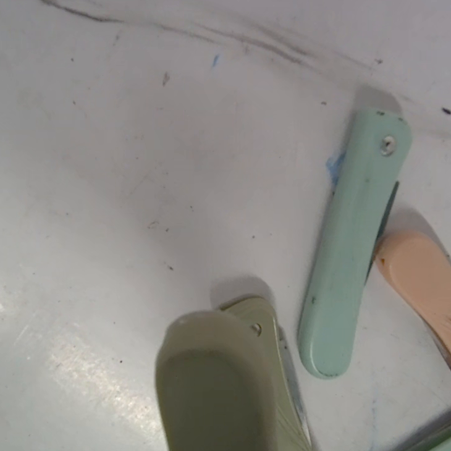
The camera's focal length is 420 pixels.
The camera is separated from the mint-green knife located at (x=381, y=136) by 14.5 cm.
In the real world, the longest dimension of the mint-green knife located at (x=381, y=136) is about 9.4 cm.
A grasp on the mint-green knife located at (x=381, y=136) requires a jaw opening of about 2.0 cm.
